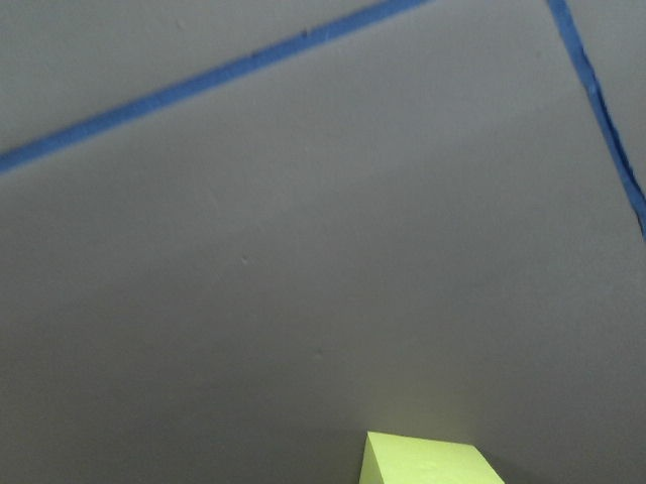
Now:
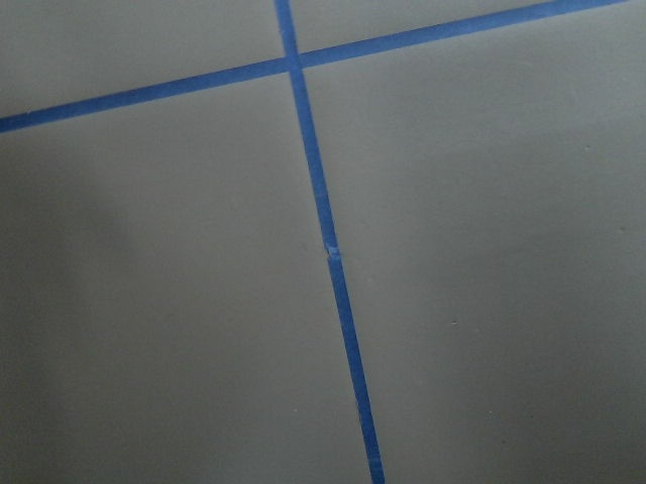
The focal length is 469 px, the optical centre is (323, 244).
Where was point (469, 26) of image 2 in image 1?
[50, 150]
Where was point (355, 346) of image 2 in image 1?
out of view
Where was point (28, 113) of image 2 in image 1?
out of view
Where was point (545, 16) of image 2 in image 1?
[143, 118]
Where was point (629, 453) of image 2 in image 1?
out of view
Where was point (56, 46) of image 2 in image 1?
out of view
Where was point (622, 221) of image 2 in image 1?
[314, 347]
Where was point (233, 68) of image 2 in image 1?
out of view
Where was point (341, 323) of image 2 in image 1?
out of view
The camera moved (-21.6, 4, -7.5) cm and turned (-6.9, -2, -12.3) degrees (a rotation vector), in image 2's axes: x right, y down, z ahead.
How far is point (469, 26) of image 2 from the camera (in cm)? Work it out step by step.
In image 1: (50, 150)
Lens distortion: small
With the camera's turn undone = (50, 150) rotated by (6.9, 2, 12.3) degrees = (94, 36)
Shift in x = 94 - 469 = -375 px
Pixels from centre = 94 - 323 = -229 px
Depth = (focal length * move right - pixels from centre * move ahead) / shift = (469 * (-21.6) - (-229) * (-7.5)) / (-375) = (-10130.4 - 1717.5) / (-375) = -11847.9 / (-375) = 31.6 cm
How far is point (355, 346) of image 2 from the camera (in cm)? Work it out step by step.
In image 1: out of view, so can't triangulate
Depth by eye: about 34.7 cm
